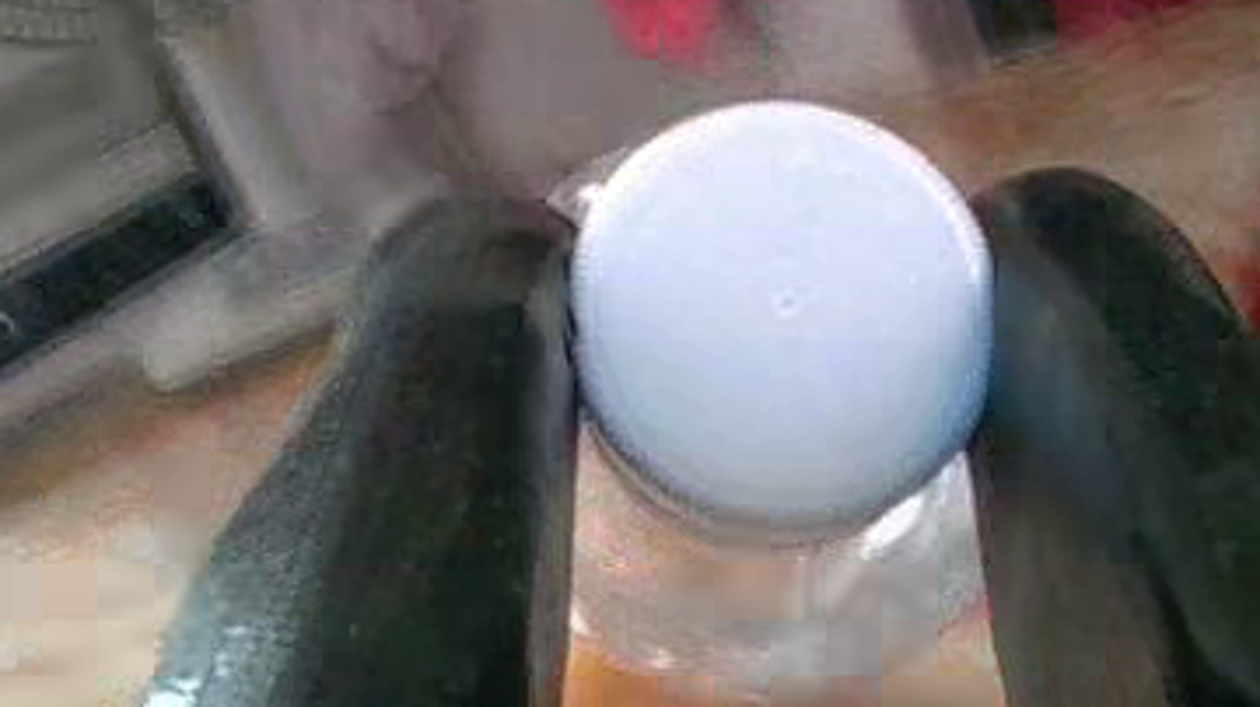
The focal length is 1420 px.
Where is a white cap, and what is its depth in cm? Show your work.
Pixel: (785, 320)
Edges: (782, 103), (782, 530)
Size in the image = 530 - 103 = 427 px
Actual size ≈ 2.7 cm
Distance from the camera = focal length × actual size / size in the image = 1420 × 2.7 / 427 = 9.0 cm
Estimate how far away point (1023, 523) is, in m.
0.083
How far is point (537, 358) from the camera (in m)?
0.082
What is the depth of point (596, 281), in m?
0.090
